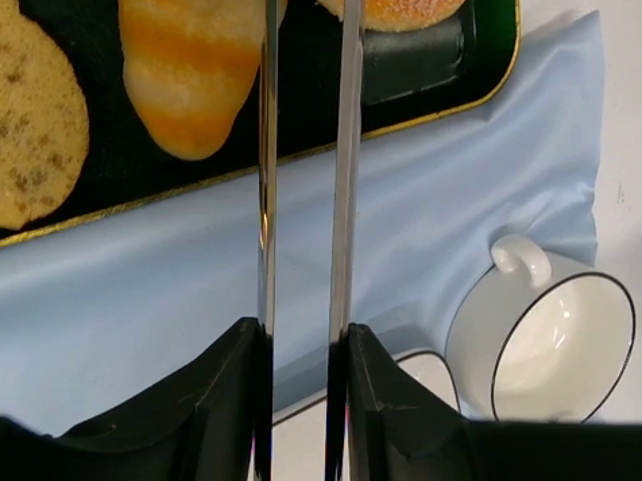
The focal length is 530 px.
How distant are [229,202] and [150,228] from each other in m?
0.03

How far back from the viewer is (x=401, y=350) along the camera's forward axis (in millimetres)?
299

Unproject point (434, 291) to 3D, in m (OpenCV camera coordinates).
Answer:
(0.065, 0.029, 0.301)

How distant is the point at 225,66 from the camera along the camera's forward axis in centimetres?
19.4

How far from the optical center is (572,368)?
1.092ft

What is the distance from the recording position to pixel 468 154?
269 mm

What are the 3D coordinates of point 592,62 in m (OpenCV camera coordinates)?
(0.138, -0.090, 0.273)

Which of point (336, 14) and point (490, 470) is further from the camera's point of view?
point (336, 14)

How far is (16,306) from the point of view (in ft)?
0.67

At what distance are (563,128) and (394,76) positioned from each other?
0.10 metres

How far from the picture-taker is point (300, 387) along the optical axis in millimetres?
277

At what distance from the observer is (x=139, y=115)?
0.698 ft

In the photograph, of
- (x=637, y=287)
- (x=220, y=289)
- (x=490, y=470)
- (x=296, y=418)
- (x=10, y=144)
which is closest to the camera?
(x=490, y=470)

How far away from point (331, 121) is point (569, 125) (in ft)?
0.44

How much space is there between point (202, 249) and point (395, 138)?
3.96 inches

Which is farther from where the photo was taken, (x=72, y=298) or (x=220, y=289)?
(x=220, y=289)

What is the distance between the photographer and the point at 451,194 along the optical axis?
0.28m

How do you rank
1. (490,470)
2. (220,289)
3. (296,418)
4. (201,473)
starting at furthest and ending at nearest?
1. (296,418)
2. (220,289)
3. (201,473)
4. (490,470)

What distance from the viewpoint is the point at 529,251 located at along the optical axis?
10.71 inches

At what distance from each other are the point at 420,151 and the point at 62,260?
16.1cm

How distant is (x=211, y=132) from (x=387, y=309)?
14.1cm

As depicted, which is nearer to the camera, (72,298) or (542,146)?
(72,298)

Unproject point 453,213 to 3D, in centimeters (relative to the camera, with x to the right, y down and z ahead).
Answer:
(7.0, -1.4, 28.2)
